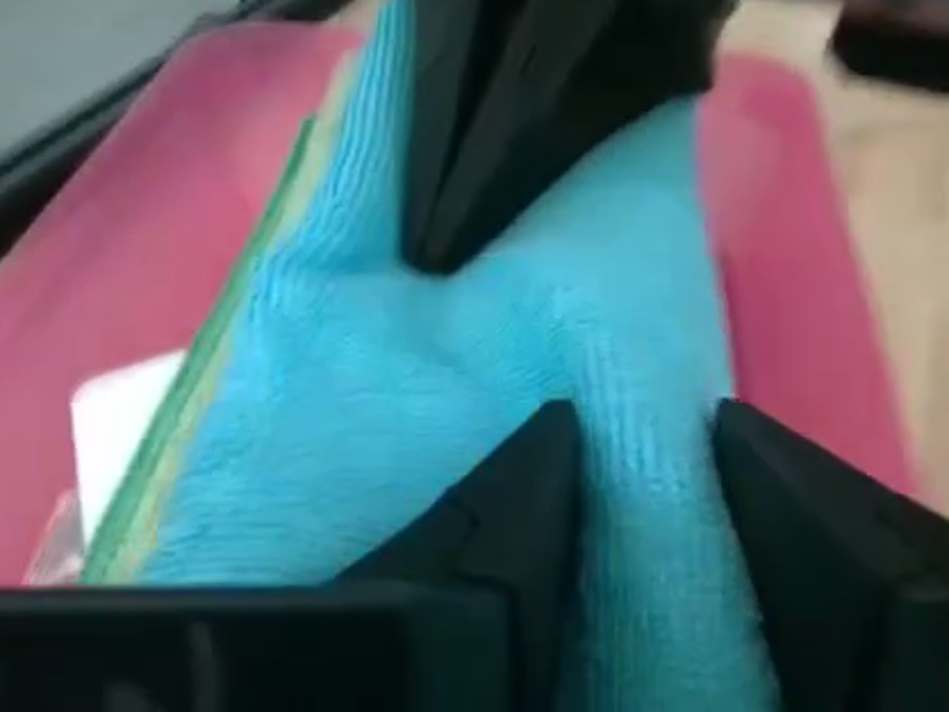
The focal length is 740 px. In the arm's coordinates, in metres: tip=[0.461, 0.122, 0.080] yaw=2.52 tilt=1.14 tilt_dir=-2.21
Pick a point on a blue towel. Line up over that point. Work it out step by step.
Blue towel: at (642, 406)
Spot straight below the gripper: (649, 437)
Offset right in the image ~ -0.001 m
Offset up in the image ~ 0.000 m
Image right, in the arm's axes = (cos(yaw), sin(yaw)) = (cos(2.52), sin(2.52)) = (-0.813, 0.582)
Image up, in the arm's axes = (-sin(yaw), cos(yaw)) = (-0.582, -0.813)
Move = offset right * image right + offset up * image up = -0.001 * (-0.813, 0.582) + 0.000 * (-0.582, -0.813) = (0.001, -0.001) m
New position = tip + move = (0.461, 0.122) + (0.001, -0.001) = (0.462, 0.121) m
Distance to move = sqrt(0.001**2 + (-0.001)**2) = 0.001 m
Already lined up (within 0.02 m)? 0.001 < 0.02, so yes
